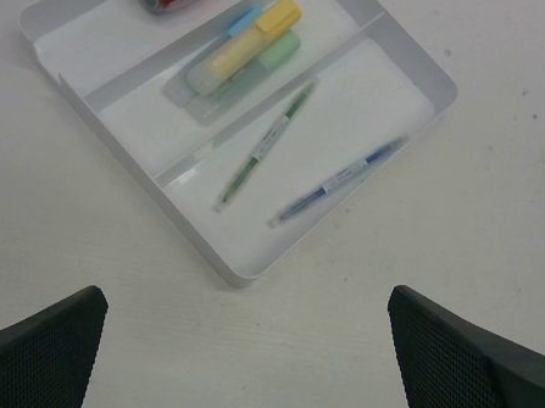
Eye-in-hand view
the point at x=135, y=60 depth estimate	0.40 m
viewer distance to the thin green pen at pixel x=266, y=145	0.40 m
the thin blue pen at pixel x=339, y=182 z-depth	0.40 m
camera-to-tray at pixel x=65, y=60 distance	0.38 m
